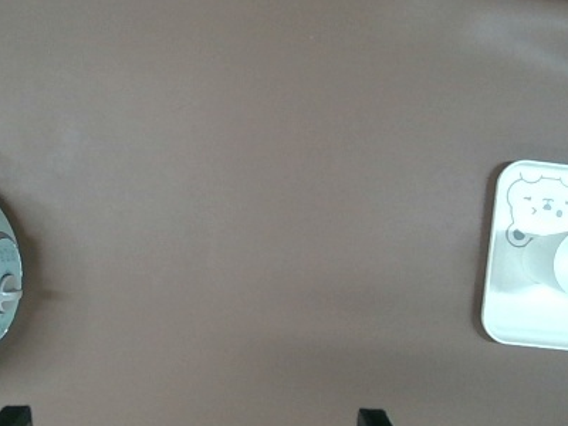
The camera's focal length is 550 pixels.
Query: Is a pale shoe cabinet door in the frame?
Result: no
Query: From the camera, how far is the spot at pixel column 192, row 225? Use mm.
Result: ~647 mm
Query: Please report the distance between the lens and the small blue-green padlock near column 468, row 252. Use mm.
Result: no small blue-green padlock in this image
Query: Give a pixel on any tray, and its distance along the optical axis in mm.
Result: column 523, row 310, 689 mm
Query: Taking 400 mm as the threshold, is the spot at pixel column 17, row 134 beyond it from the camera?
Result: yes
